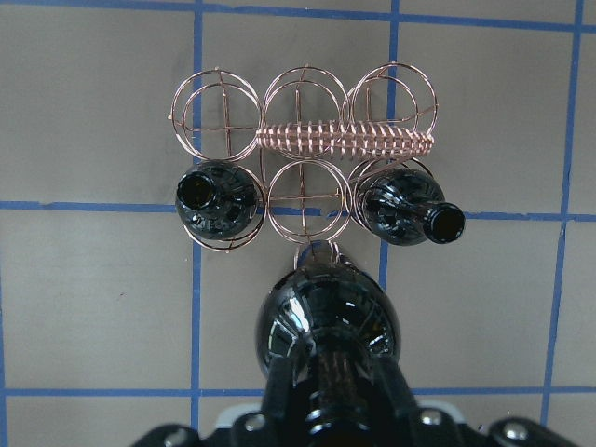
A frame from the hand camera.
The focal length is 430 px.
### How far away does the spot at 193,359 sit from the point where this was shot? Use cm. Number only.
56

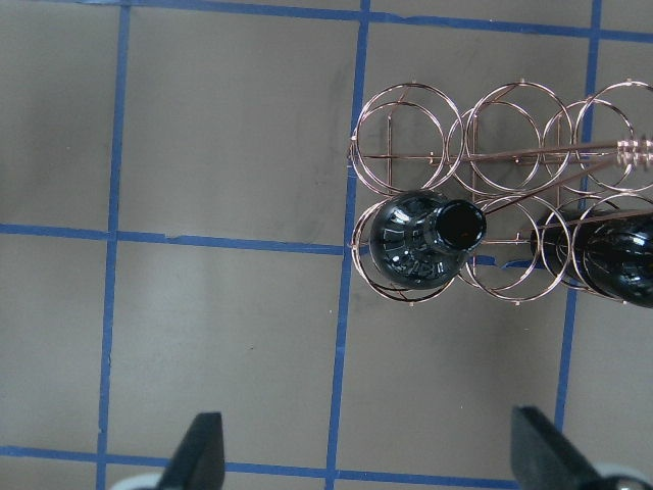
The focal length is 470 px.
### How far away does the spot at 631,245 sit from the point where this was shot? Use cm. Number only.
33

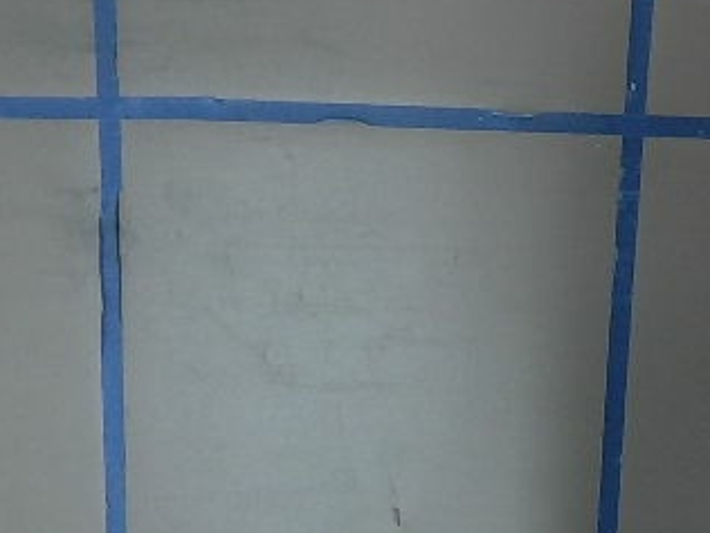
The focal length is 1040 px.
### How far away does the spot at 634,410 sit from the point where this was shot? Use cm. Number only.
49

